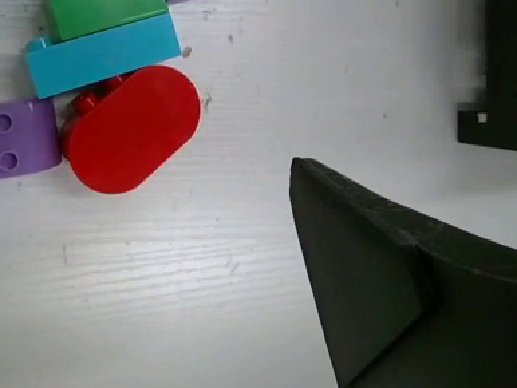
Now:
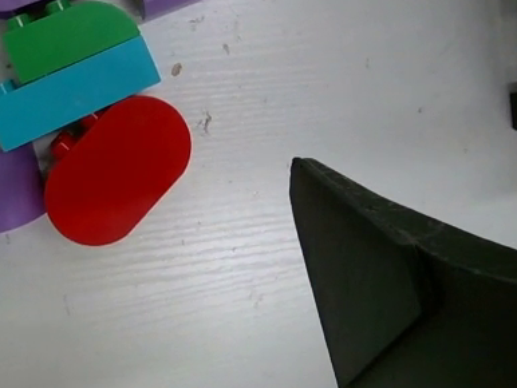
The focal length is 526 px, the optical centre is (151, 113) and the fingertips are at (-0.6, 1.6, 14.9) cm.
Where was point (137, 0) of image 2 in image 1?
out of view
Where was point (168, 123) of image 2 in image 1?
[182, 93]
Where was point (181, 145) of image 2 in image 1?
[191, 114]
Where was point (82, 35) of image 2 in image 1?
[118, 4]
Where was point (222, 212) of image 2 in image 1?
[211, 184]
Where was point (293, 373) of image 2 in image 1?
[257, 344]
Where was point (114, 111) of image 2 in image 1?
[137, 76]
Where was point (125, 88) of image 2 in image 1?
[149, 57]
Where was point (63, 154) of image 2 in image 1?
[88, 109]
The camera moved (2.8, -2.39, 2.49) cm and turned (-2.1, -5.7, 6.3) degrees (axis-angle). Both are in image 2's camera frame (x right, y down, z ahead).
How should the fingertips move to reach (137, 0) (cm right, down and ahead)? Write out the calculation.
In image 1: out of view, so can't triangulate
Estimated depth: about 21.5 cm
Right of the camera = (x - centre x) * depth / focal length = (137 - 151) * 21.5 / 526 = -0.6 cm
Down from the camera = (y - centre y) * depth / focal length = (0 - 113) * 21.5 / 526 = -4.6 cm
Offset = (right, down, depth) - fingertips = (-0.6, -4.6, 21.5) - (-0.6, 1.6, 14.9) = (0.0, -6.2, 6.6) cm
Would closing now pinch that exact spot? no
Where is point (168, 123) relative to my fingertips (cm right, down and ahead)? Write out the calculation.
In image 1: (182, 93)
Lens distortion: small
Corrected for the turn = (182, 93) rotated by (2.1, 5.7, -6.3) degrees = (232, 67)
Shift in x = 232 - 168 = 64 px
Pixels from centre = 232 - 151 = 81 px
Depth = (focal length * move right - pixels from centre * move ahead) / shift = (526 * 2.8 - 81 * 2.49) / 64 = (1472.8 - 201.69) / 64 = 1271.11 / 64 = 19.9 cm
Right of the camera = (x - centre x) * depth / focal length = (168 - 151) * 19.9 / 526 = 0.6 cm
Down from the camera = (y - centre y) * depth / focal length = (123 - 113) * 19.9 / 526 = 0.4 cm
Offset = (right, down, depth) - fingertips = (0.6, 0.4, 19.9) - (-0.6, 1.6, 14.9) = (1.2, -1.2, 5.0) cm
Would closing now pinch that exact spot? no
